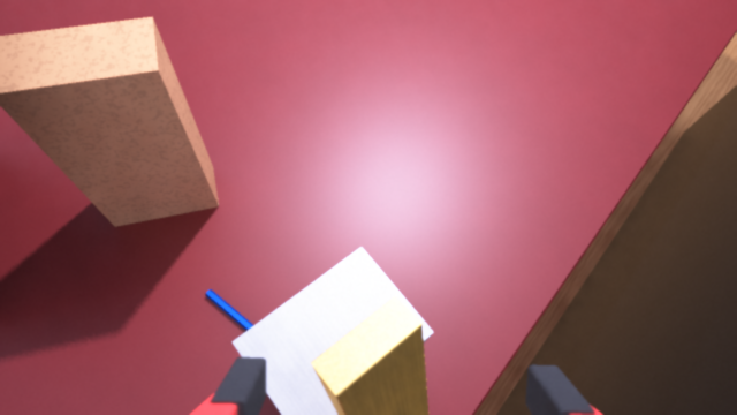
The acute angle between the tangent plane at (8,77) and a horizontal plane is 0 degrees.
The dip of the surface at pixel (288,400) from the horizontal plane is 0 degrees.
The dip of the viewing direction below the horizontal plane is 64 degrees.
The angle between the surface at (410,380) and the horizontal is 73 degrees.
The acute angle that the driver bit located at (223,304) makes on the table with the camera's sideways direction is 38 degrees.
